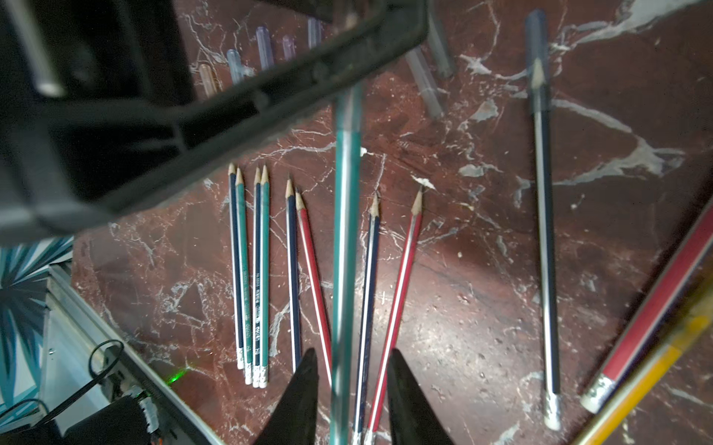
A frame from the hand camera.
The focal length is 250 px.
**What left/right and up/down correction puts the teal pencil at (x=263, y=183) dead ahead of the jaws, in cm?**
7.3cm to the left, 2.0cm up.

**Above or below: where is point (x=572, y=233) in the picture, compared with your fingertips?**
Above.

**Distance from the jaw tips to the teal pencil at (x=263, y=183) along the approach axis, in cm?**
13.5cm.

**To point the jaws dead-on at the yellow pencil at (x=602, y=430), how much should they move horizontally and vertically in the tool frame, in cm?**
12.5cm to the right, 5.6cm down.

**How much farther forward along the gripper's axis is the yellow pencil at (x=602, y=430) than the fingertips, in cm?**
0.6cm.

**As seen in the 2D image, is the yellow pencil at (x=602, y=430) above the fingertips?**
No.

